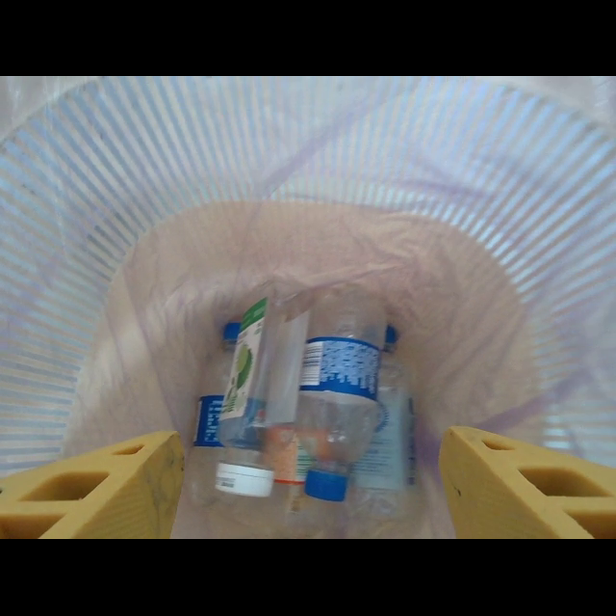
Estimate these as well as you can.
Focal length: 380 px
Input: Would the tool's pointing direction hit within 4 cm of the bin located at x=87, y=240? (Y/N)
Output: N
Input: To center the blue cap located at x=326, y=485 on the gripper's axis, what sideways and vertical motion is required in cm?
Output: 1.3 cm to the right, 15.3 cm down
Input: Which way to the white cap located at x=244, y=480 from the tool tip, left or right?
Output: Left
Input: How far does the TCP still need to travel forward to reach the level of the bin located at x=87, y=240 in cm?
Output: 10.4 cm
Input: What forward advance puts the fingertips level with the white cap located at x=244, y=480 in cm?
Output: 10.8 cm
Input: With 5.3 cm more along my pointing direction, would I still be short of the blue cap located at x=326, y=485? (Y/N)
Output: Y
